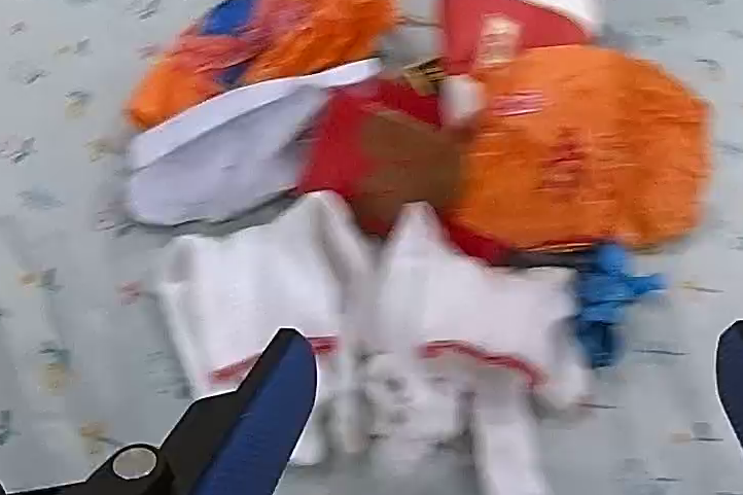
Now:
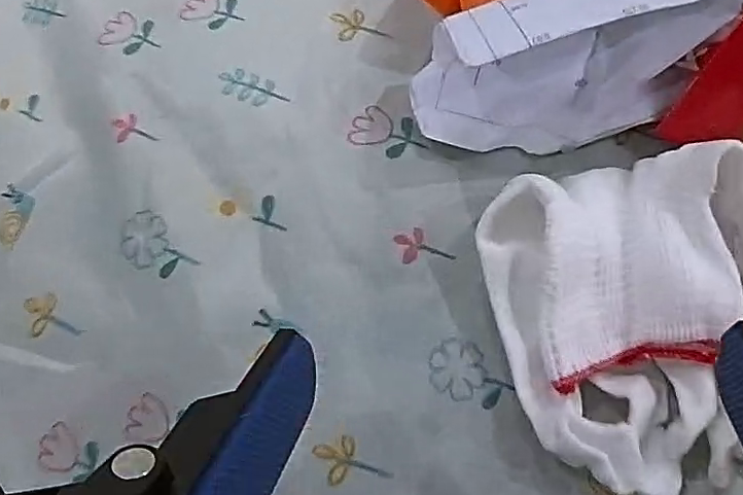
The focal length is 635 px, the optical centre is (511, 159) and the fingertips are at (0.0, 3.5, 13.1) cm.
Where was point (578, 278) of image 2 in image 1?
[222, 304]
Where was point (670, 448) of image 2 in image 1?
[314, 422]
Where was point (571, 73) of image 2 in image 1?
[219, 162]
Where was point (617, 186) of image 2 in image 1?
[254, 237]
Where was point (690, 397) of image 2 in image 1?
[323, 380]
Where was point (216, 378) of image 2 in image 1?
[23, 387]
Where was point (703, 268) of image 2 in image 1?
[303, 287]
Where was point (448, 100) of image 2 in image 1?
[148, 192]
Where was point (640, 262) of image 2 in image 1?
[264, 289]
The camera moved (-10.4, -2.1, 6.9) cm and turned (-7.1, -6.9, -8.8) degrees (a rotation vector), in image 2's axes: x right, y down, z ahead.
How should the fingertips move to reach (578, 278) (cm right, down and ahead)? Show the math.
Same point in image 1: (222, 304)
Lens distortion: too large to triangulate
Depth: about 16.0 cm
Right of the camera = (x - centre x) * depth / focal length = (578 - 511) * 16.0 / 635 = 1.7 cm
Down from the camera = (y - centre y) * depth / focal length = (278 - 159) * 16.0 / 635 = 3.0 cm
Offset = (right, down, depth) - fingertips = (1.7, 3.0, 16.0) - (0.0, 3.5, 13.1) = (1.7, -0.5, 2.9) cm
Between the fingers? no
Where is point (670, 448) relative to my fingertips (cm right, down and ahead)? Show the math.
Same point in image 1: (314, 422)
Lens distortion: too large to triangulate
Depth: about 15.8 cm
Right of the camera: about 4.4 cm
Down from the camera: about 7.9 cm
Offset = (right, down, depth) - fingertips = (4.4, 7.9, 15.8) - (0.0, 3.5, 13.1) = (4.4, 4.4, 2.7) cm
Between the fingers? no
